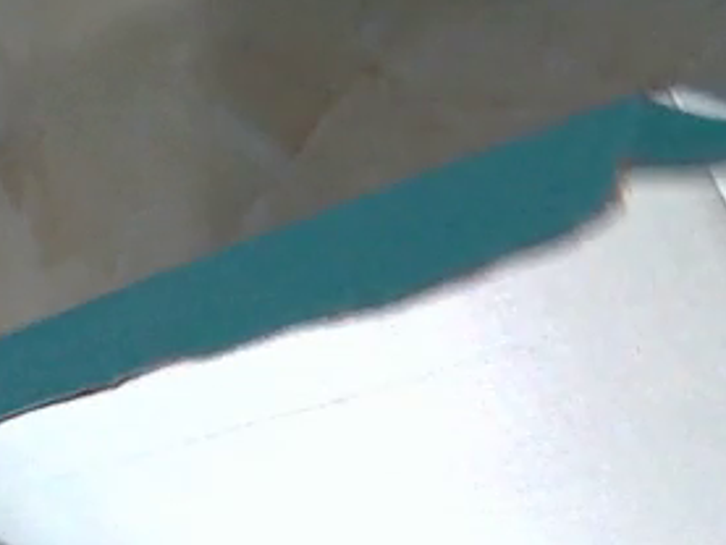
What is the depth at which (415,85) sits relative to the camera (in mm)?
230

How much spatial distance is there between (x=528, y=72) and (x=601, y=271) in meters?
0.087

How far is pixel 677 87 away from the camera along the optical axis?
198 mm

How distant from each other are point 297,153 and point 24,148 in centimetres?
9.1

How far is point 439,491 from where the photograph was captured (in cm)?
18.3

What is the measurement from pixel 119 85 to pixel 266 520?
128 millimetres

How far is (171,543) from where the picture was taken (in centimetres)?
21.9

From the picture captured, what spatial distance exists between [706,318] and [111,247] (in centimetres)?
18.3

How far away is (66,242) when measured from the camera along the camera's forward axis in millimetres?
293

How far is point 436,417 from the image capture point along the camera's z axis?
0.552ft

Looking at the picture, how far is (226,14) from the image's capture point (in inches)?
10.06

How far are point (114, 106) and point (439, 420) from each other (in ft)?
0.489

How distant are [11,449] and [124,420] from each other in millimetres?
30

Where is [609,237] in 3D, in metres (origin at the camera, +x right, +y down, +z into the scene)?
(0.032, -0.005, 0.134)

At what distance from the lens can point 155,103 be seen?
0.270 meters

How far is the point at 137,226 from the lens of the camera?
27.8 cm

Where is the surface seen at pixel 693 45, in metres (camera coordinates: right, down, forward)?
(0.063, -0.043, 0.196)

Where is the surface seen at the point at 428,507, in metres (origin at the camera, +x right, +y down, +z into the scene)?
(0.012, 0.043, 0.188)
